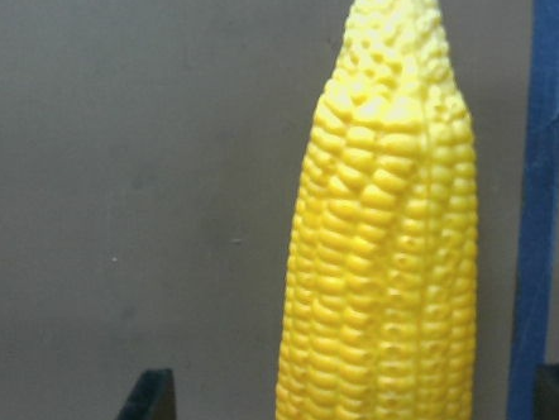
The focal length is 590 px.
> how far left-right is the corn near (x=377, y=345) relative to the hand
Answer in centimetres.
0.4 to the right
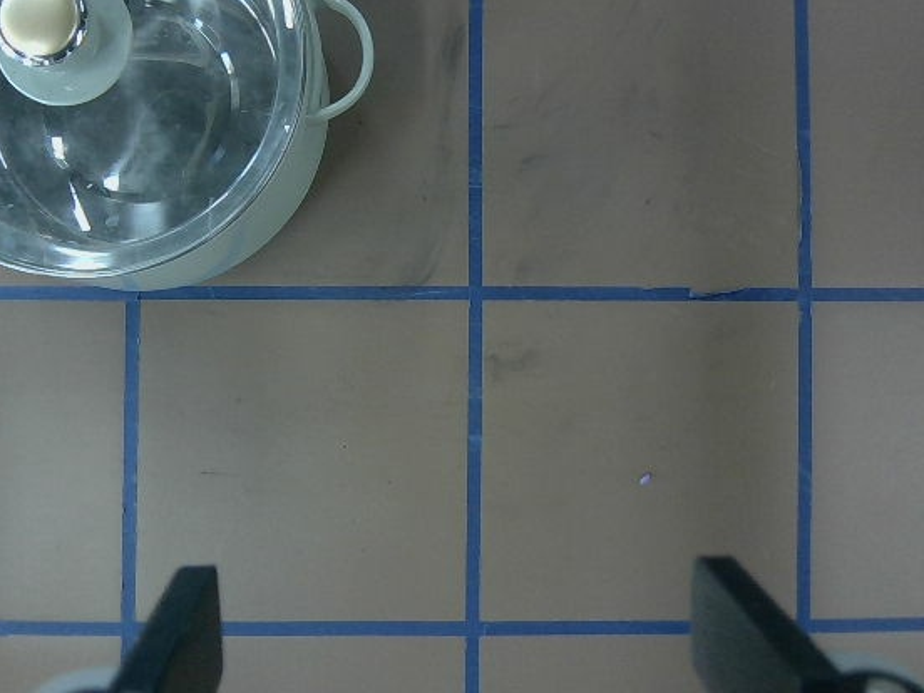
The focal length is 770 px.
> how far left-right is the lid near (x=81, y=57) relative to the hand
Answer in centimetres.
16.1 to the left
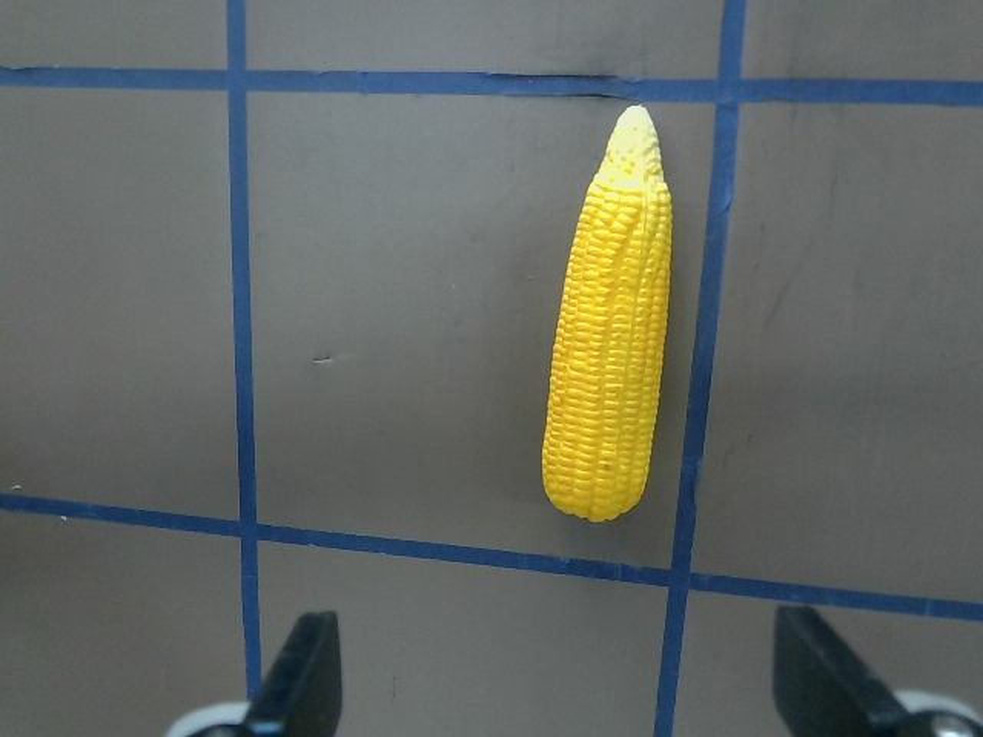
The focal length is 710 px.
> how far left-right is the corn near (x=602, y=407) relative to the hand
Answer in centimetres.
3.4 to the right
